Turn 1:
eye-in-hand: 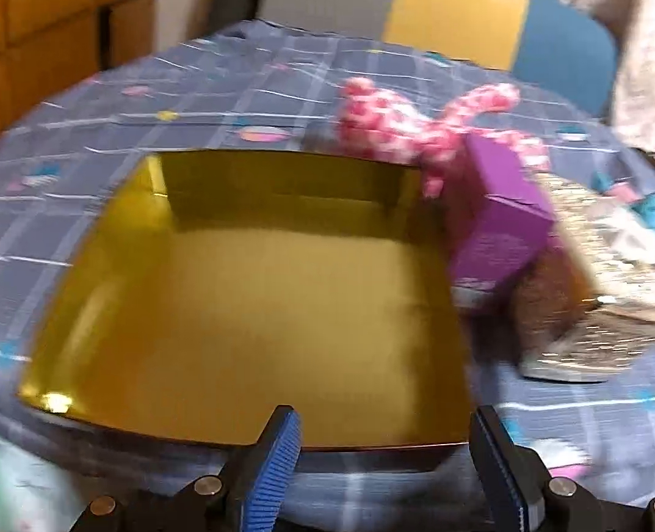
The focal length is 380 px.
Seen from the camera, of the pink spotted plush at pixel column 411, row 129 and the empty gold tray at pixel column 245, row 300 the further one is the pink spotted plush.
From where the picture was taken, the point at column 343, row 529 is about 20 cm away.
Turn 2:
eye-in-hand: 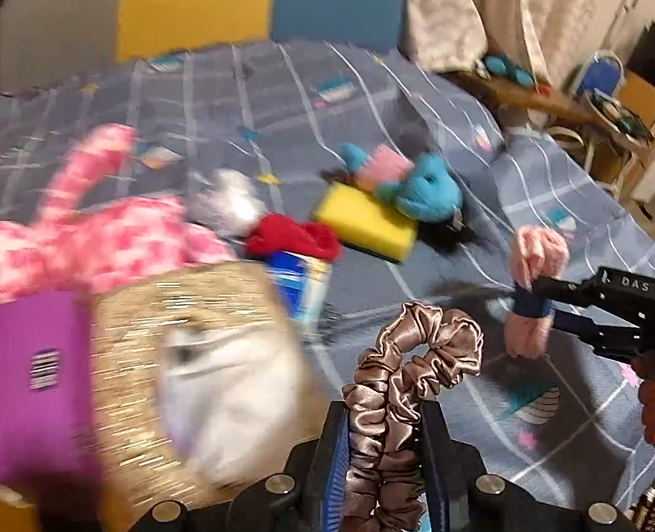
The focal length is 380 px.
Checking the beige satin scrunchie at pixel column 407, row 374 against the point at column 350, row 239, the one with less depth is the beige satin scrunchie at pixel column 407, row 374.
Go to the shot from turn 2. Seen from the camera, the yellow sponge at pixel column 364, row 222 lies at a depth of 38 cm.
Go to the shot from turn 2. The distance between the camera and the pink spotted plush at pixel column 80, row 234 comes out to 22 cm.
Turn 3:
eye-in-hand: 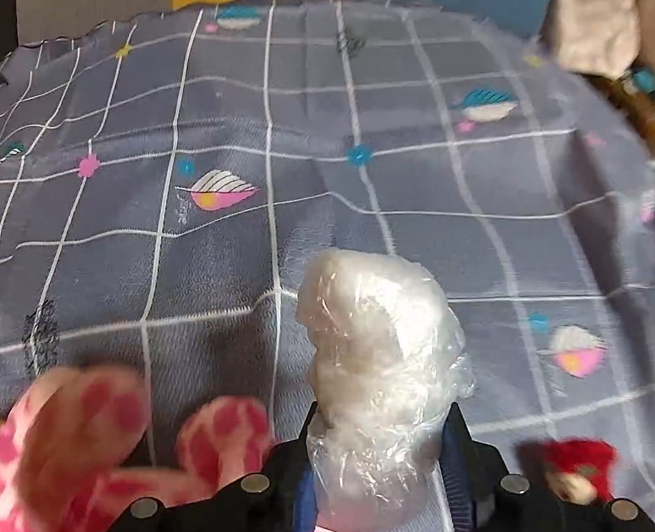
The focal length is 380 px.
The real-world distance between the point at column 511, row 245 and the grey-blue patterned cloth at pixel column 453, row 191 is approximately 9 cm.
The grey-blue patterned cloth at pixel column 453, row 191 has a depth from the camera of 37 cm.
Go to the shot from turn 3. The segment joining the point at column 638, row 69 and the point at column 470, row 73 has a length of 66 cm.
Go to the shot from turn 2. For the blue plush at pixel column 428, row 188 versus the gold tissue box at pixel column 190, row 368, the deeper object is the blue plush.
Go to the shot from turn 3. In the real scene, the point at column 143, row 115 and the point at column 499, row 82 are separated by 43 cm, point to point.
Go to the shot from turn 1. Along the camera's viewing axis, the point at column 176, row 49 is 76 cm out.
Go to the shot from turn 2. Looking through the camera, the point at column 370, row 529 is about 10 cm away.
